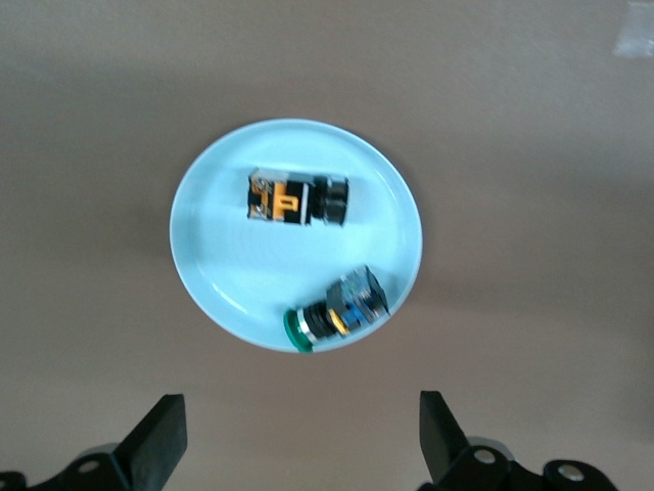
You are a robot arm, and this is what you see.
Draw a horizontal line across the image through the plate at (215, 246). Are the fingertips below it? yes
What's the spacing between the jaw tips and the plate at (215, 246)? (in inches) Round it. 7 in
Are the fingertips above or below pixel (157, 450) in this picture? above
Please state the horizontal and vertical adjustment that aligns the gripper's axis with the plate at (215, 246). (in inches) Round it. left by 3 in; up by 2 in
